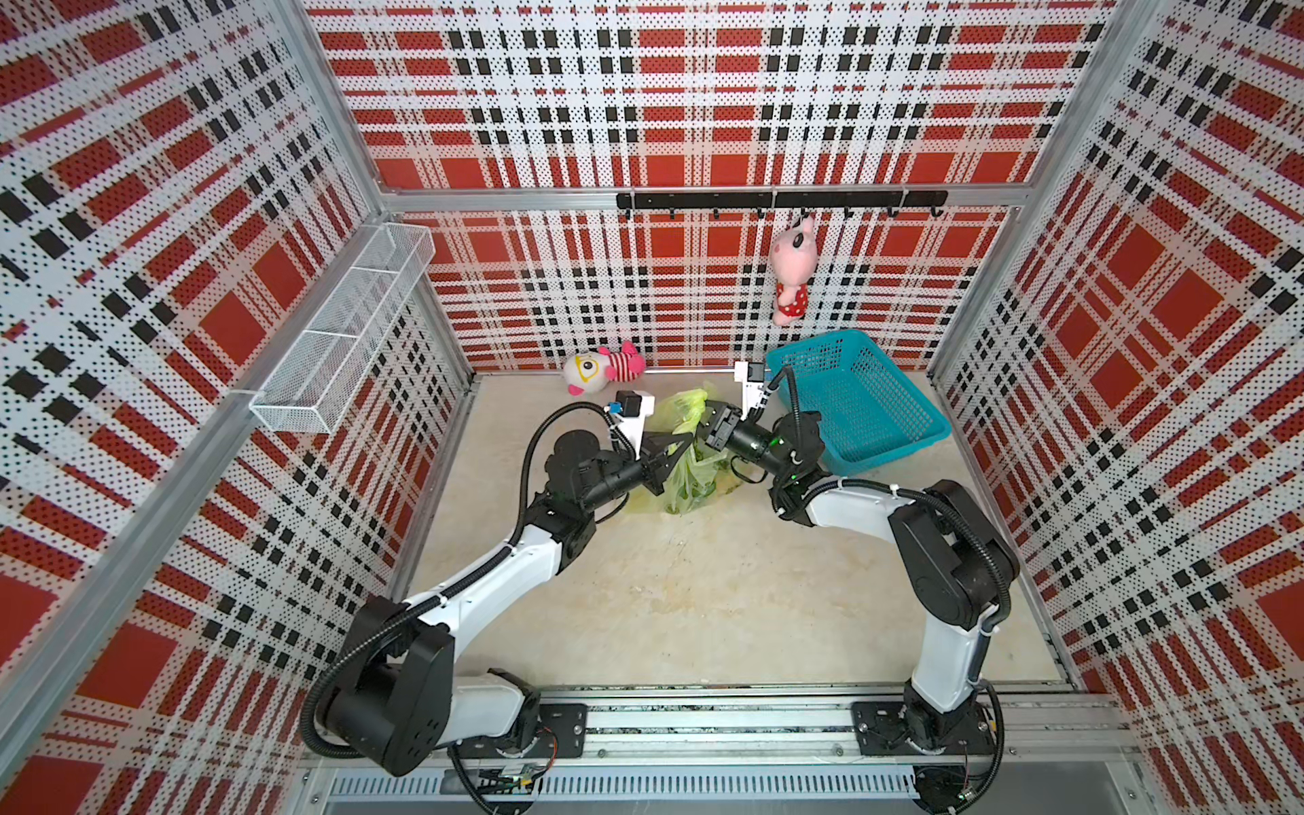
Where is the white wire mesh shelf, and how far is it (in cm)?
(309, 392), 69.5 cm
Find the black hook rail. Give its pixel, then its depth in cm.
(845, 201), 89.4 cm
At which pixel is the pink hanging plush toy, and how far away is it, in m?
(792, 253), 0.923 m
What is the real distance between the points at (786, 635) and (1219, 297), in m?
0.743
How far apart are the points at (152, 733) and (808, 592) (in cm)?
87.2
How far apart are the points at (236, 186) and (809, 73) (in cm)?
81.9
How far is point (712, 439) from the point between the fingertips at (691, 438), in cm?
3.6
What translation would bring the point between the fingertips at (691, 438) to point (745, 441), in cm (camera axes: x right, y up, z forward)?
8.2, -0.4, -0.5
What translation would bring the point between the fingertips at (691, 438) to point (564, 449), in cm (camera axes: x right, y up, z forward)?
-16.1, -0.9, -14.5
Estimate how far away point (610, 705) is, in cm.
78.3
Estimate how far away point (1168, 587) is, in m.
0.684
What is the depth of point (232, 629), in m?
0.627
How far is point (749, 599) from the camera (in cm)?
88.7
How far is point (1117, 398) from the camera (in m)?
0.754
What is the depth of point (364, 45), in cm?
75.0
